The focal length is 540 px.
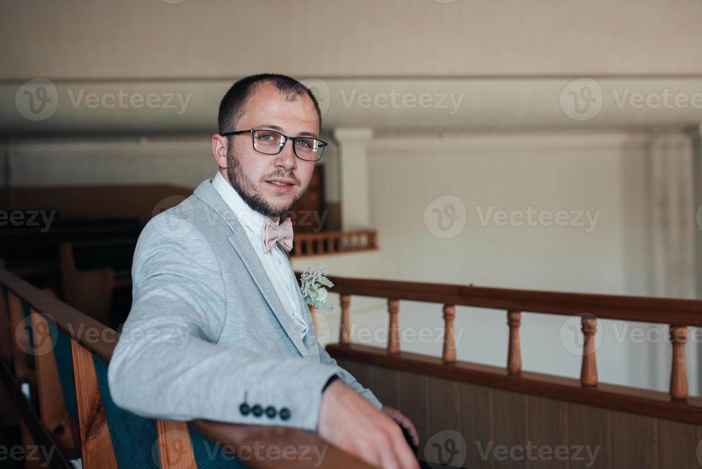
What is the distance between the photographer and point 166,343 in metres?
0.71

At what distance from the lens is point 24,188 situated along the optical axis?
1011 cm

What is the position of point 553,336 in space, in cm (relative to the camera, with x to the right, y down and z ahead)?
(376, 189, 1003)

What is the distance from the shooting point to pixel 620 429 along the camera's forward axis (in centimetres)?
211

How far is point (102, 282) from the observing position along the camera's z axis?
16.7 feet

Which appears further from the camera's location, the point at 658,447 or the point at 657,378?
the point at 657,378

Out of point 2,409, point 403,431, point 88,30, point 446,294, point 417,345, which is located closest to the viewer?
point 403,431

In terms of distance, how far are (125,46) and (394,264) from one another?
231 inches

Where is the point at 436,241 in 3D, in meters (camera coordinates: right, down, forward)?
(1.65, 0.13, 10.40)

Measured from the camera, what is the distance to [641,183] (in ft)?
34.0

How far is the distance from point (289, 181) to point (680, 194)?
11.1 m

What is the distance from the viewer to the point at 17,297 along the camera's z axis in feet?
8.16

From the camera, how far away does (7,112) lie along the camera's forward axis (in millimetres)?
7408

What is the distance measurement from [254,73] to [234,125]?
5.99 meters

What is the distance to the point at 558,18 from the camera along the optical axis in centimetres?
672

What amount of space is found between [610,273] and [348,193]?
17.5ft

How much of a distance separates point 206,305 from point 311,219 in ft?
32.7

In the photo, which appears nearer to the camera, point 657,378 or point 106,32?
point 106,32

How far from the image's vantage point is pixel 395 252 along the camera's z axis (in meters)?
10.3

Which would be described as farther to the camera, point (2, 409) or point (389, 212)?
point (389, 212)

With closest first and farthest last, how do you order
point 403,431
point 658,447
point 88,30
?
point 403,431, point 658,447, point 88,30

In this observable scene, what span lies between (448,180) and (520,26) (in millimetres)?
4043

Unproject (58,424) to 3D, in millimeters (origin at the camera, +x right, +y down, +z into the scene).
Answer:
(-1130, 730, 2060)
